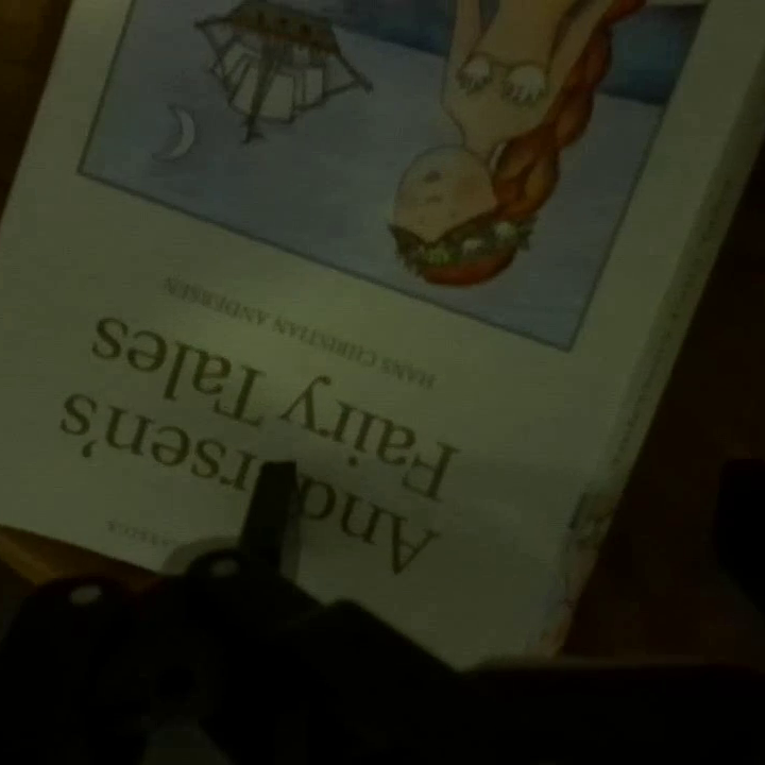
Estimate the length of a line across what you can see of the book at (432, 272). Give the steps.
Real size ≈ 13.3 cm
Edges: (26, 151), (678, 346)
Size in the image = √((678 − 26)² + (346 − 151)²) = 681 px
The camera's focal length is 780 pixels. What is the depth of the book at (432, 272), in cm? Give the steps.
Distance = focal length × real size / size in the image = 780 × 13.3 / 681 = 15.2 cm
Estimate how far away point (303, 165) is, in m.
0.149
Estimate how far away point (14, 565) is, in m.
0.166
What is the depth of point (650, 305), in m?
0.143
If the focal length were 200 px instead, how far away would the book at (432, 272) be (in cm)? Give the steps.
Distance = focal length × real size / size in the image = 200 × 13.3 / 681 = 3.9 cm
